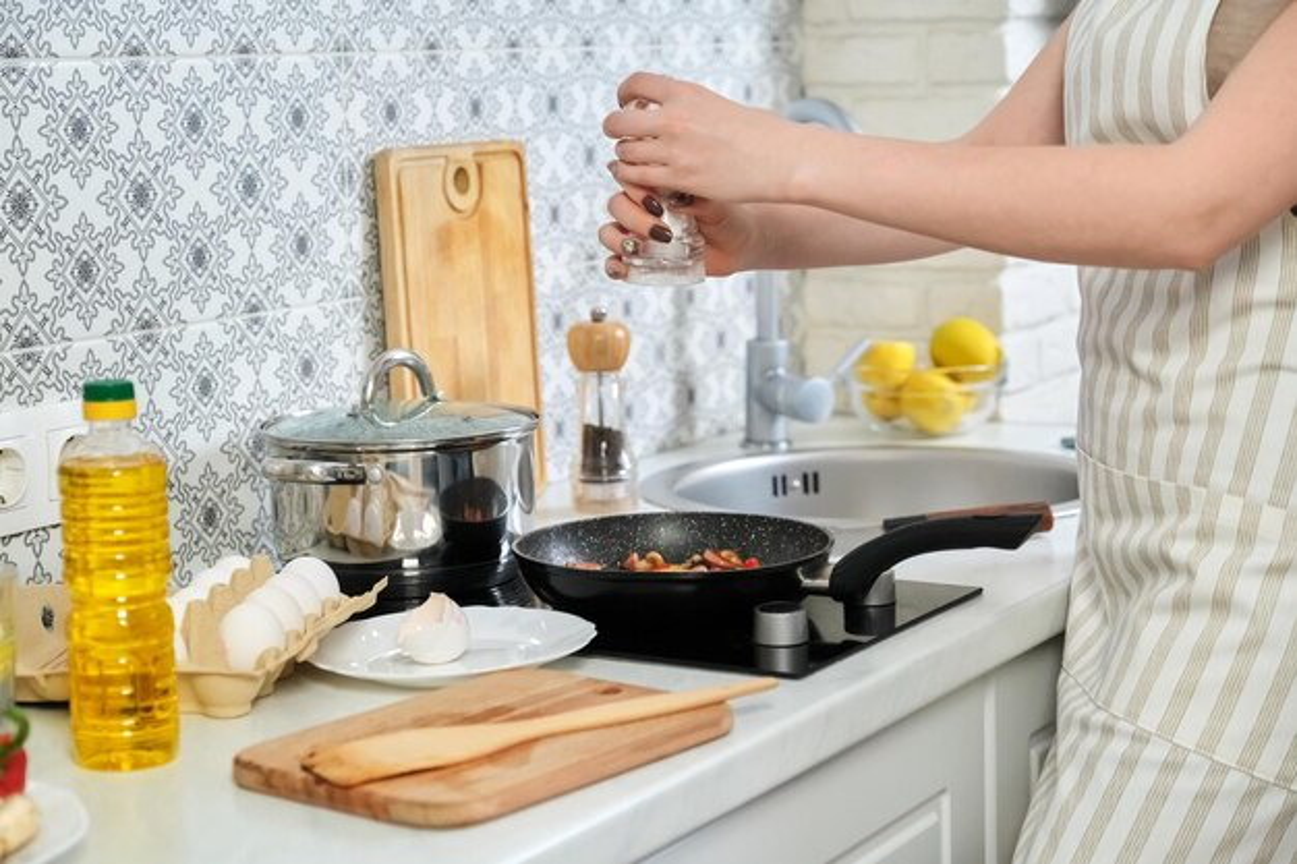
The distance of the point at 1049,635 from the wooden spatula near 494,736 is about 0.65 m.
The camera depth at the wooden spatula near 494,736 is 2.09 m.
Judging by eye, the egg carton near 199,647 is 2.26 m from the camera.
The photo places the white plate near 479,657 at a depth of 2.33 m.
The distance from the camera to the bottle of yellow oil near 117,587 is 2.12 m.
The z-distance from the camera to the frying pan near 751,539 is 2.62 m.
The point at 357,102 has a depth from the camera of 2.79 m.
